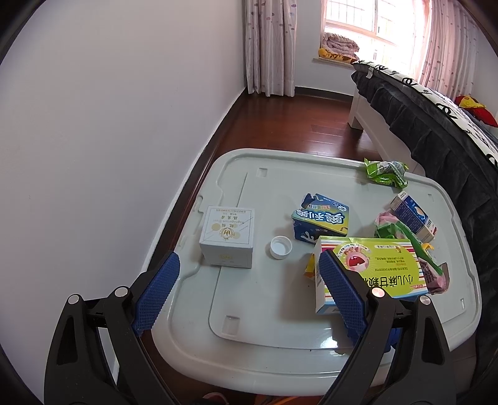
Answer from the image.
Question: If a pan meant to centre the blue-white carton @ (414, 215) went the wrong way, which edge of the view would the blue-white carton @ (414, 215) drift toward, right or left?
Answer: Right.

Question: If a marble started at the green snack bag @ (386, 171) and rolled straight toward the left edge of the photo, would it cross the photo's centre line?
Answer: Yes.

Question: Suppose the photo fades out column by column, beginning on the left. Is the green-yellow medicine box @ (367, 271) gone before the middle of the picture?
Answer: No.

